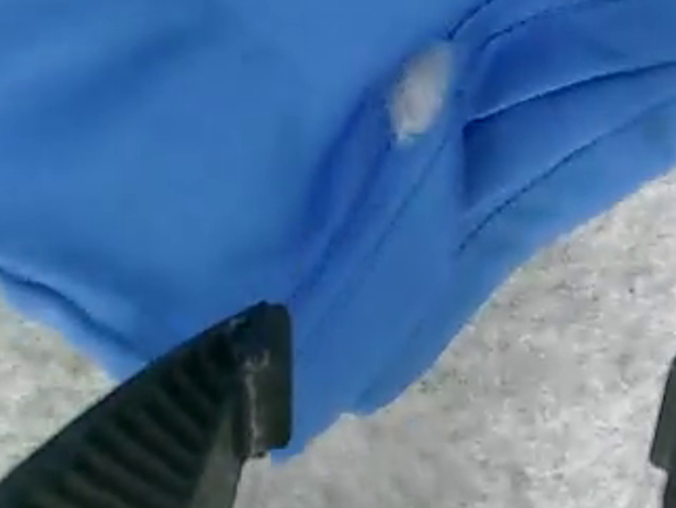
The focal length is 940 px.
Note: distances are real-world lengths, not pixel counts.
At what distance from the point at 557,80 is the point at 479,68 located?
13 mm

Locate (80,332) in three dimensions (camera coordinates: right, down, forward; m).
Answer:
(-0.052, 0.016, 0.196)

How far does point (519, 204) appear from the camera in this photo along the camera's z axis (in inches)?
6.69

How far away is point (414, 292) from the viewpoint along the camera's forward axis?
0.170 meters

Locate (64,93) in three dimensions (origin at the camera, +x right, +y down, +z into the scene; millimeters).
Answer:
(-48, -28, 165)

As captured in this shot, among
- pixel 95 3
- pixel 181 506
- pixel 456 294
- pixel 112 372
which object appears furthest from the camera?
pixel 112 372

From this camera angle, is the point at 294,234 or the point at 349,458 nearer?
the point at 294,234

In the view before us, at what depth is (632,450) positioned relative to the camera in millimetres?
211

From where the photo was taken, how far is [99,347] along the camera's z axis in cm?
19.9

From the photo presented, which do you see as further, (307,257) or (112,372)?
(112,372)

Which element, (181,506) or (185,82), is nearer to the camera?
(181,506)

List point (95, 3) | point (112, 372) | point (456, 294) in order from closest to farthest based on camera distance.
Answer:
point (95, 3) → point (456, 294) → point (112, 372)

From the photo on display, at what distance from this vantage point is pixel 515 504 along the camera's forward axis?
225 mm

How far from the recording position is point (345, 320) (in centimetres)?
17.4

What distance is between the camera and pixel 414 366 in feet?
0.616

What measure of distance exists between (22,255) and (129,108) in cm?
4.1

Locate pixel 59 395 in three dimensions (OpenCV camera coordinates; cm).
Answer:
(-6.0, 3.0, 20.9)

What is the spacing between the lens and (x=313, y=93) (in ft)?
0.531

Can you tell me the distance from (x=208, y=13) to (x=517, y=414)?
0.357 ft

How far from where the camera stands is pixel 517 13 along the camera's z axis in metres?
0.152

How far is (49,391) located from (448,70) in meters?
0.113
